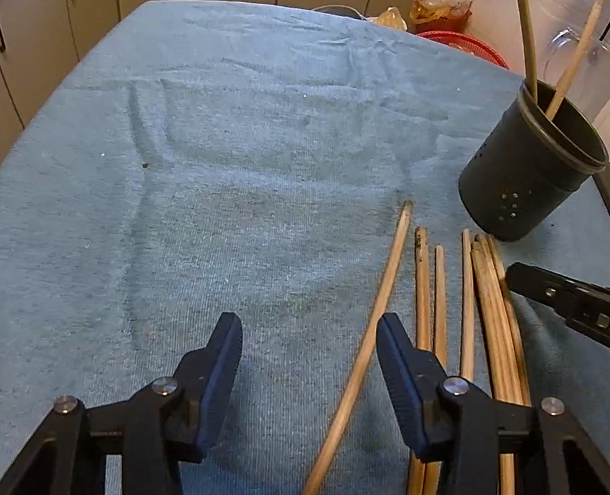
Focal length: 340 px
From the viewpoint of this photo, point (202, 362) is 9.1 cm away.
Looking through the camera, point (395, 152) is about 25.3 cm away.
In the depth comparison of point (245, 402) and point (493, 204), the closer one is point (245, 402).
The camera's distance to point (414, 460) comes out to 13.9 cm.
In the comparison between point (510, 79) and point (210, 474), the closer to the camera is point (210, 474).
